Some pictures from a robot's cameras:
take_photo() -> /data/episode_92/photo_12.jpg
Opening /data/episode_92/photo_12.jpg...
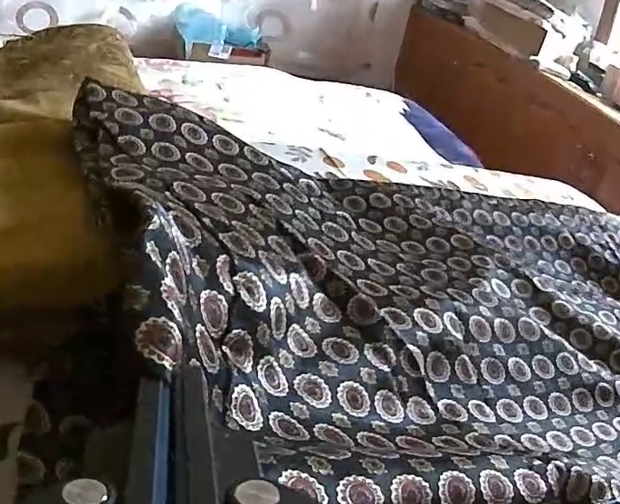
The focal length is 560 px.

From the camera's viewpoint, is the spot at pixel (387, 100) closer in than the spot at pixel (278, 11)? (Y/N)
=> Y
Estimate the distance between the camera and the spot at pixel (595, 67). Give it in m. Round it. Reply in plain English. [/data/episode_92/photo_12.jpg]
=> The spot at pixel (595, 67) sits about 1.9 m away.
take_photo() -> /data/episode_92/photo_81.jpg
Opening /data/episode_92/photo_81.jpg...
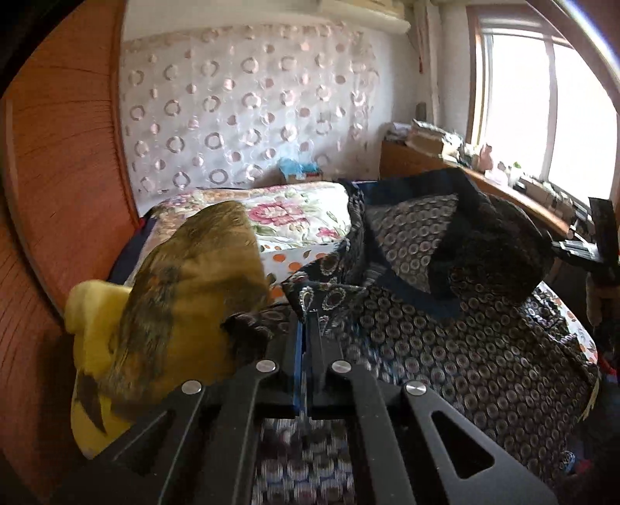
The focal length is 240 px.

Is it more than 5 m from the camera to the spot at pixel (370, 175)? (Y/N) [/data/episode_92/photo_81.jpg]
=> N
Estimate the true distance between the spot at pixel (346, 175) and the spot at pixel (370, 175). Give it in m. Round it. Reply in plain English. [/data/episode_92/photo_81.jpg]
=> 0.3 m or so.
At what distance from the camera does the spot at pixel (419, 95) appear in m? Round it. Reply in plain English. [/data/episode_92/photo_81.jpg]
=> It's 1.8 m away.
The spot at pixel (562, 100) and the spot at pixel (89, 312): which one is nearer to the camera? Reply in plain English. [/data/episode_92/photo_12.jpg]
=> Closer: the spot at pixel (89, 312)
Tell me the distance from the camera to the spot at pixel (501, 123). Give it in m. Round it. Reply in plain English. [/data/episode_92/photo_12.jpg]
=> Close to 1.9 m.
